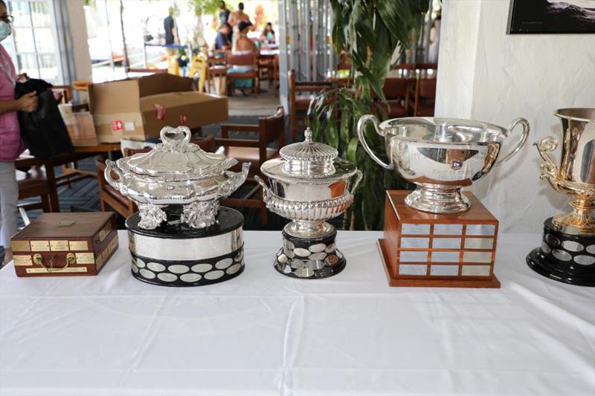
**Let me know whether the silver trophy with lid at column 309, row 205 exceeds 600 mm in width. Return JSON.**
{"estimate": false}

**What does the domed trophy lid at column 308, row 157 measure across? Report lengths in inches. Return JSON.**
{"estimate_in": 5.4}

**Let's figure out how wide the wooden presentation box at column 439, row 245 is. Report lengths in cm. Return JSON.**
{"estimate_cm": 30.2}

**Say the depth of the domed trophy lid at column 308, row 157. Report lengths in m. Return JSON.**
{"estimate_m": 2.041}

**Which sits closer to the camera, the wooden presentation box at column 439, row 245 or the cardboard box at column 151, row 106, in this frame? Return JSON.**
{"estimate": "wooden presentation box"}

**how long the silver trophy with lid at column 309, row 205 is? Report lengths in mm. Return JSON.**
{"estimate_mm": 383}

